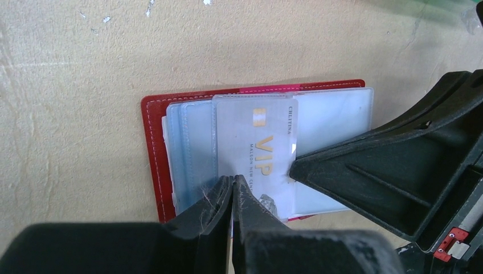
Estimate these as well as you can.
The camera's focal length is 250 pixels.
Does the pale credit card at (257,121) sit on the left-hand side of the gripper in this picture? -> no
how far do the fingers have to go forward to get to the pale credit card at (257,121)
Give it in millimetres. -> The pale credit card at (257,121) is 28 millimetres ahead.
